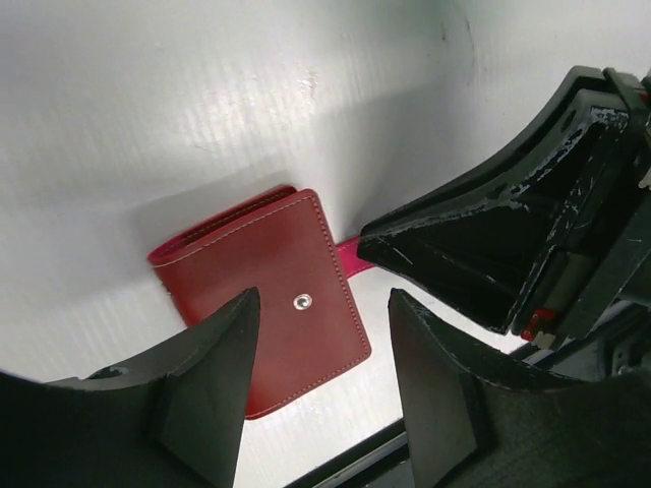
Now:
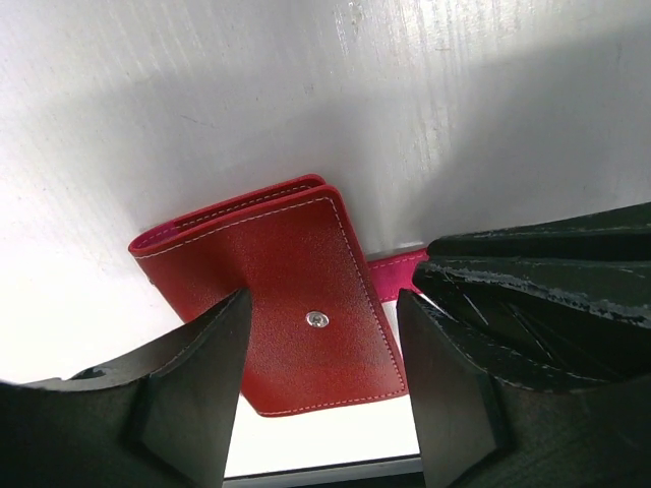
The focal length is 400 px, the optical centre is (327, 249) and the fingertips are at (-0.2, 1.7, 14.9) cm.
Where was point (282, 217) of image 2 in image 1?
[276, 216]
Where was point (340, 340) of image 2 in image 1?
[319, 317]
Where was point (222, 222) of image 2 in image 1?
[228, 227]
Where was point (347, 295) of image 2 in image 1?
[323, 276]
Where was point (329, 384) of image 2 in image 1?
[312, 362]
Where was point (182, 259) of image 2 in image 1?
[194, 264]
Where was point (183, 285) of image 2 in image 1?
[193, 288]
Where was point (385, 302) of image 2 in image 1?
[350, 277]
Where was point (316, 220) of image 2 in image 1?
[301, 215]
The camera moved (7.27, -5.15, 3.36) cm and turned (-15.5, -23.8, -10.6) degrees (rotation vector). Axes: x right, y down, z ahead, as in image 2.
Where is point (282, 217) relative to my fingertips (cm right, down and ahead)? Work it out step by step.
Match in image 1: (276, 216)
Lens distortion: small
Without the rotation = (276, 216) rotated by (15.5, 23.8, 10.6) degrees = (467, 104)
Shift in x = 467 − 282 = 185 px
Pixels from centre = 467 − 327 = 140 px
Depth = (focal length × move right − pixels from centre × move ahead) / shift = (400 × 7.27 − 140 × 3.36) / 185 = (2908 − 470.4) / 185 = 2437.6 / 185 = 13.2 cm
Right of the camera = (x − centre x) × depth / focal length = (282 − 327) × 13.2 / 400 = -1.5 cm
Down from the camera = (y − centre y) × depth / focal length = (217 − 249) × 13.2 / 400 = -1.1 cm
Offset = (right, down, depth) − fingertips = (-1.5, -1.1, 13.2) − (-0.2, 1.7, 14.9) = (-1.3, -2.8, -1.7) cm
Between the fingers? no
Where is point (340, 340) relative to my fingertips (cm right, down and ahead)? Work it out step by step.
Match in image 1: (319, 317)
Lens distortion: small
Without the rotation = (319, 317) rotated by (15.5, 23.8, 10.6) degrees = (490, 222)
Shift in x = 490 − 340 = 150 px
Pixels from centre = 490 − 327 = 163 px
Depth = (focal length × move right − pixels from centre × move ahead) / shift = (400 × 7.27 − 163 × 3.36) / 150 = (2908 − 547.68) / 150 = 2360.32 / 150 = 15.7 cm
Right of the camera = (x − centre x) × depth / focal length = (340 − 327) × 15.7 / 400 = 0.5 cm
Down from the camera = (y − centre y) × depth / focal length = (340 − 249) × 15.7 / 400 = 3.6 cm
Offset = (right, down, depth) − fingertips = (0.5, 3.6, 15.7) − (-0.2, 1.7, 14.9) = (0.7, 1.9, 0.8) cm
Between the fingers? maybe
